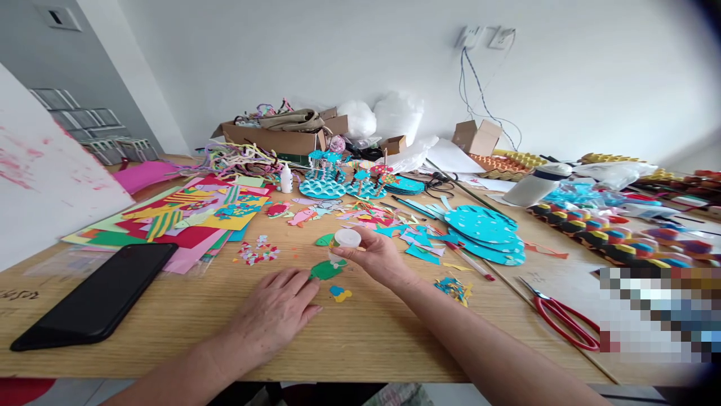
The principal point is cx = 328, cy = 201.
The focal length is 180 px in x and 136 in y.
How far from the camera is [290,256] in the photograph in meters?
0.32

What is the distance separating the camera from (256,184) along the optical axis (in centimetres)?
52.4

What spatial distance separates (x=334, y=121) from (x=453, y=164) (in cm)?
65.7

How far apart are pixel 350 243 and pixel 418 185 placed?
487 millimetres

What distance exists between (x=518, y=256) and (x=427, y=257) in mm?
203

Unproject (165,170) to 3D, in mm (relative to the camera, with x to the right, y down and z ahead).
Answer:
(-508, -129, 549)

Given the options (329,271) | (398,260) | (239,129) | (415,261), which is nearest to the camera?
(398,260)

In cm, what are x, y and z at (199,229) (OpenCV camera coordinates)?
(-25.0, 7.0, 34.1)

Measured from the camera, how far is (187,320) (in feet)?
0.70

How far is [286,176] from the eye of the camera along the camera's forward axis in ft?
1.60

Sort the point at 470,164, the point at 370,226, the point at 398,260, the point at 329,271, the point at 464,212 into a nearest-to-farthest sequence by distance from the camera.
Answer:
1. the point at 398,260
2. the point at 329,271
3. the point at 370,226
4. the point at 464,212
5. the point at 470,164

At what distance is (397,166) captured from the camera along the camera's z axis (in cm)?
69.8

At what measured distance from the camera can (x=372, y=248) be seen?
23.2 centimetres

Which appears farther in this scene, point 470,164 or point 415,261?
point 470,164

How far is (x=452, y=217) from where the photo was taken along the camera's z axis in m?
0.46

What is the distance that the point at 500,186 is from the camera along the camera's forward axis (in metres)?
0.76

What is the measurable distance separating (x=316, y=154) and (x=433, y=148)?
2.733 ft

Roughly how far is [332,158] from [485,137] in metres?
0.96

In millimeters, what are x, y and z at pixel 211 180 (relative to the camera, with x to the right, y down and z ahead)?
(-333, -83, 497)

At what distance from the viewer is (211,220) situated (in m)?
0.36

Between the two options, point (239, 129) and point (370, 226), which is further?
point (239, 129)

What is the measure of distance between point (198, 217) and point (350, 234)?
0.33m

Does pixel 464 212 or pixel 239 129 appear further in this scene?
pixel 239 129
